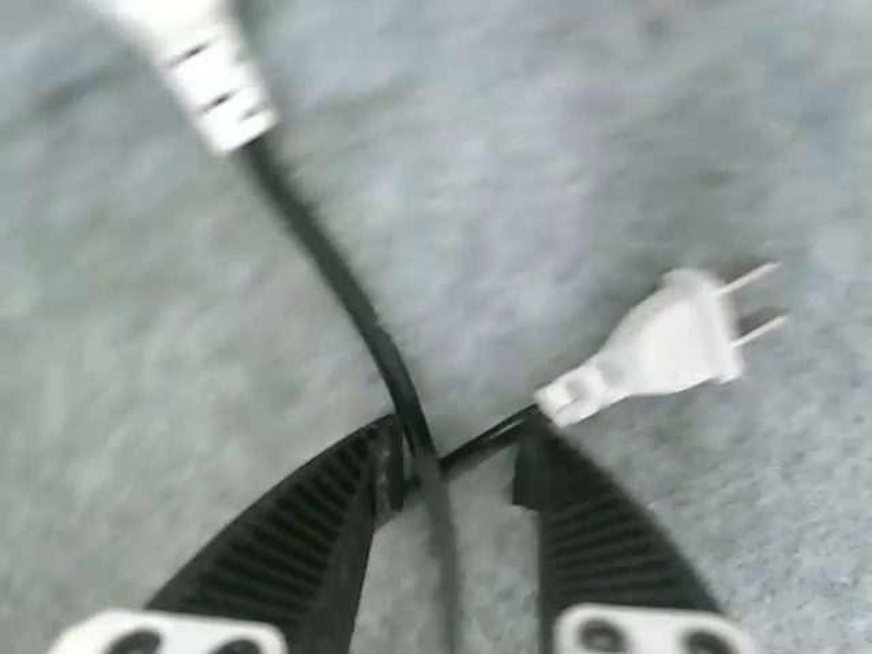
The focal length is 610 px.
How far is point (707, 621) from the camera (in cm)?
7.7
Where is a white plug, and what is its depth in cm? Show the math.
Position in the image: (679, 341)
Edge pixels: (647, 299), (673, 392)
Apparent size = √((673 - 647)² + (392 - 299)²) = 97 px
Actual size ≈ 2.1 cm
Depth = focal length × actual size / apparent size = 610 × 2.1 / 97 = 13.2 cm
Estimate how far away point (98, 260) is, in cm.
10.4
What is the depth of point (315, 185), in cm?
10.7
